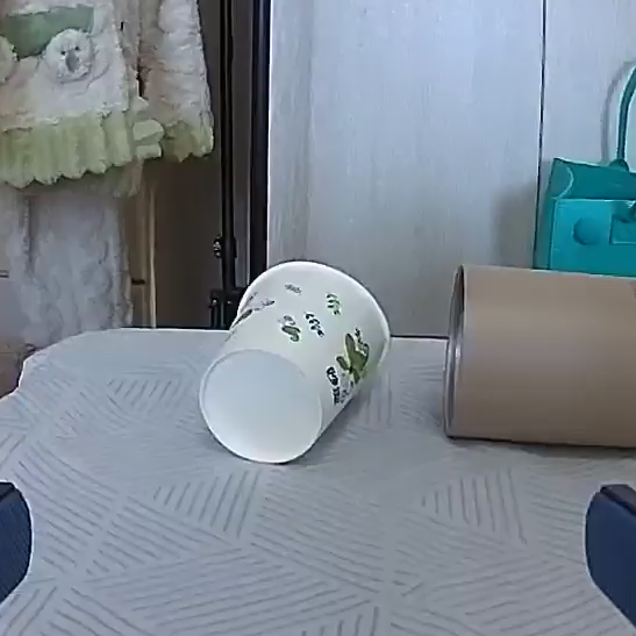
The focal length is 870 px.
> Suppose someone pokes the teal bag at pixel (608, 219) so it slides left in the picture; does it go toward the centre or away from the centre of the frame?
a) toward the centre
b) away from the centre
a)
> To set a cup at the far right of the pair in the image, next to which object should it go, the taupe metal cup at pixel (576, 361) or the white leaf-print paper cup at pixel (311, 334)?
a) the taupe metal cup
b) the white leaf-print paper cup
a)
> Suppose the taupe metal cup at pixel (576, 361) got nudged directly toward the white leaf-print paper cup at pixel (311, 334). Would it move to the right or left in the image?
a) left
b) right
a)
